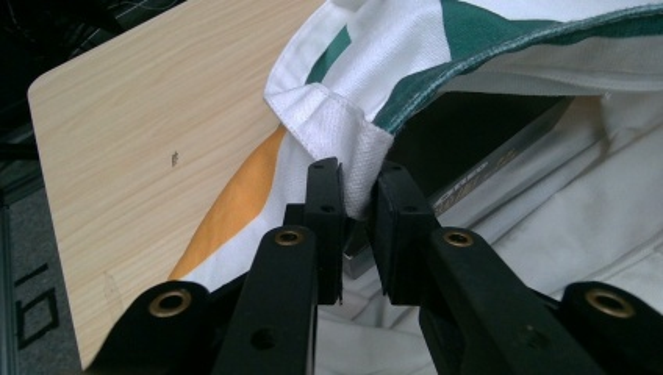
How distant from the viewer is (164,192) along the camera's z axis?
0.279 meters

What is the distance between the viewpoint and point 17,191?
3.636 feet

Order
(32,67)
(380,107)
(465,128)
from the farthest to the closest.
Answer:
(32,67) → (465,128) → (380,107)

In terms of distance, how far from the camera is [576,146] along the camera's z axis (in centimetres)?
22.0

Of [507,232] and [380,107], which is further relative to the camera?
[507,232]

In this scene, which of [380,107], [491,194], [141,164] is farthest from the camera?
[141,164]

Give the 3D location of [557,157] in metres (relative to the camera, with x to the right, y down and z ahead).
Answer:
(0.149, -0.020, 0.222)

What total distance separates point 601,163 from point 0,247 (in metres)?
1.416

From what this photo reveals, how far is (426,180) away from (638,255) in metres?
0.123

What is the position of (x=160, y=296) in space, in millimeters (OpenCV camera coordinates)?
(-31, 20, 62)

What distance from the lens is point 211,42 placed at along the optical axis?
366 millimetres

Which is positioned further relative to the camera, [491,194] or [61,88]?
[61,88]

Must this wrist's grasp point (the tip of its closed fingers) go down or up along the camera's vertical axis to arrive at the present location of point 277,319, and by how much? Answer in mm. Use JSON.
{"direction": "down", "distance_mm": 19}

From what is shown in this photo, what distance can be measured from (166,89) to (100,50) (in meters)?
0.128

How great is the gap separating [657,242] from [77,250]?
1.262 ft

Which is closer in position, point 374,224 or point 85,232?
point 374,224

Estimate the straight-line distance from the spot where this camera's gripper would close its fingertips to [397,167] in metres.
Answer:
0.015

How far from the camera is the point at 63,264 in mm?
261

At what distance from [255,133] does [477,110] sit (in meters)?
0.179

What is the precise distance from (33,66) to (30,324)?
821 millimetres

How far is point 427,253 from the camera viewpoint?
0.077 meters

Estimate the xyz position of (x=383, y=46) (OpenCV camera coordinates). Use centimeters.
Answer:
(2.2, -6.0, 14.4)

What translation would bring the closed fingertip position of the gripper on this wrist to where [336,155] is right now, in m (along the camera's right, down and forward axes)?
(-0.008, -0.014, 0.011)

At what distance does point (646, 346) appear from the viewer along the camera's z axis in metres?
0.050

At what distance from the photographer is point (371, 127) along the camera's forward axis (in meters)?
0.100

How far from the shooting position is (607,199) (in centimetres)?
19.2

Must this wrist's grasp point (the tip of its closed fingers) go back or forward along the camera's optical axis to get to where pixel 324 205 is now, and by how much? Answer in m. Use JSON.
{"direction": "back", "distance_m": 0.025}
